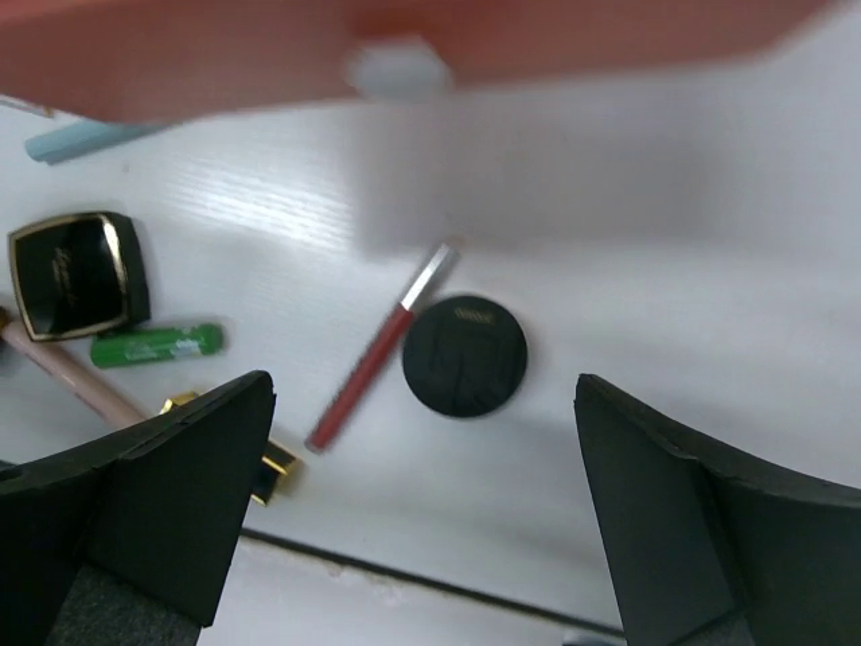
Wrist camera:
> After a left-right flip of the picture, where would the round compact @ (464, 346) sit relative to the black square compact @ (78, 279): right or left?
left
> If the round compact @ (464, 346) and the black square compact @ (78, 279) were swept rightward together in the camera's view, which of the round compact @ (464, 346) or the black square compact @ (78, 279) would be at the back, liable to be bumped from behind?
the black square compact
